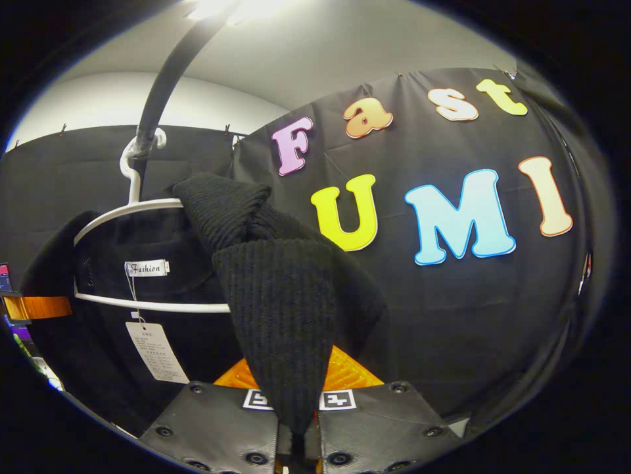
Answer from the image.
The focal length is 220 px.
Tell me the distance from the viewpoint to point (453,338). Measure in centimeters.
48.4

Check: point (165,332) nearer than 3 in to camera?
nope

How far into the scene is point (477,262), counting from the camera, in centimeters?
49.3

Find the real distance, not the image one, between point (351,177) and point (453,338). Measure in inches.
29.9

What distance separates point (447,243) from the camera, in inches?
22.2

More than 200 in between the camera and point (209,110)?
nope

